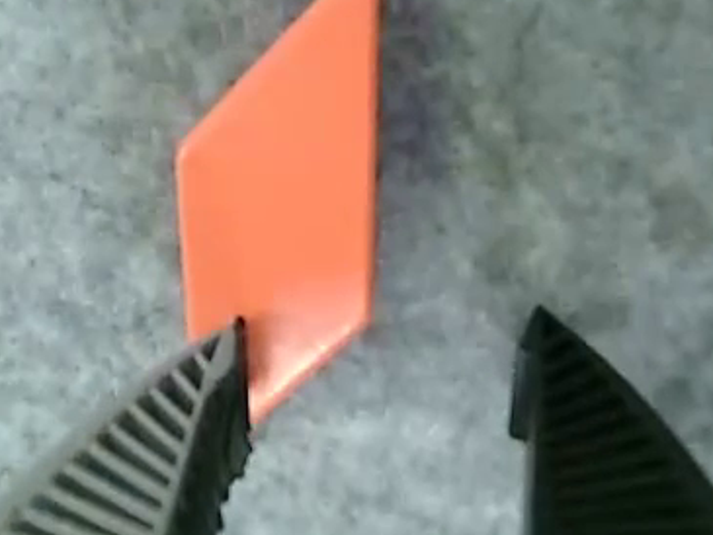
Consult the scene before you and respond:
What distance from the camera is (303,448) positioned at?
0.137 metres

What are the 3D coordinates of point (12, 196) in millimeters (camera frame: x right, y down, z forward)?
(-49, -10, 125)

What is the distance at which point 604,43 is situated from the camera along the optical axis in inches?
4.58

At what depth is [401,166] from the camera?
12.3 centimetres

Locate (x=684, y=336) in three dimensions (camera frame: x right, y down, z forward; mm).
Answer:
(47, 10, 130)

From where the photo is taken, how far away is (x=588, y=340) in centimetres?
13.0

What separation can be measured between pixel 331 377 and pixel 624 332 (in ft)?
0.143

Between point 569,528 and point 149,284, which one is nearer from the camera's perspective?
point 569,528

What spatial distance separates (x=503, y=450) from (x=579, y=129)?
0.050 metres

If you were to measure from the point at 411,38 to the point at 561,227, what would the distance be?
34 millimetres

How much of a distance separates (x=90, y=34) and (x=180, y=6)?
0.013 metres

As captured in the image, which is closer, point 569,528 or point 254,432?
point 569,528

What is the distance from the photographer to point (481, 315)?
129 mm

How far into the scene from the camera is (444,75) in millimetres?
118

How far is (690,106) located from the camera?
119 mm

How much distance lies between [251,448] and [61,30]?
0.067m

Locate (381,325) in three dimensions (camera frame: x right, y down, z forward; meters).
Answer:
(0.004, 0.009, 0.130)

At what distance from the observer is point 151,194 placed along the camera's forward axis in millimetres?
125

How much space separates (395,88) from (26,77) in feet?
0.167

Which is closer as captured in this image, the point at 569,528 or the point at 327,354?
the point at 569,528

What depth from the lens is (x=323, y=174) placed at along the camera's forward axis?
11.4 centimetres
